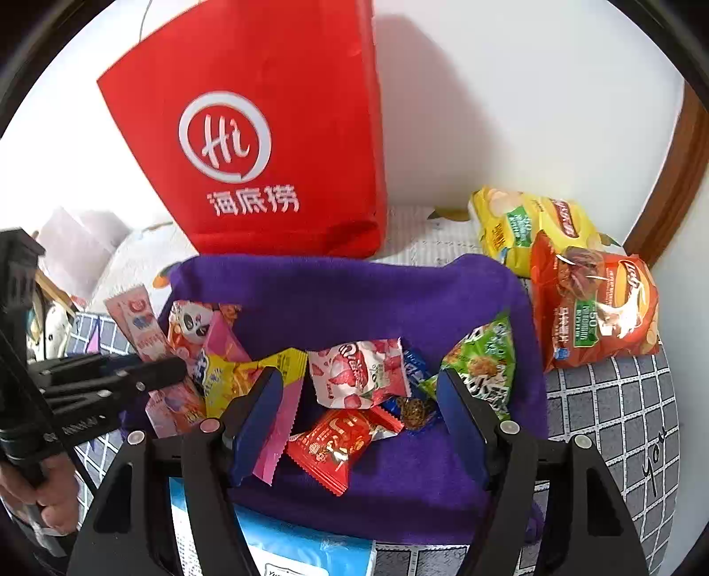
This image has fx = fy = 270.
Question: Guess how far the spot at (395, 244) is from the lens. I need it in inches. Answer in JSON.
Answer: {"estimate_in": 11.6}

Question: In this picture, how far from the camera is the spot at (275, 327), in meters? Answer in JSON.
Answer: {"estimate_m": 0.240}

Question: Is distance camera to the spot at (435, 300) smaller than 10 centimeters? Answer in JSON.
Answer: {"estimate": false}

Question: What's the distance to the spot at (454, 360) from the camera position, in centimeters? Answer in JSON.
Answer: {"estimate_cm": 17.5}

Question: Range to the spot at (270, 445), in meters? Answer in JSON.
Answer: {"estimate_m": 0.165}

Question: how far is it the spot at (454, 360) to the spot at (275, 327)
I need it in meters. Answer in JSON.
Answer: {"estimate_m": 0.156}

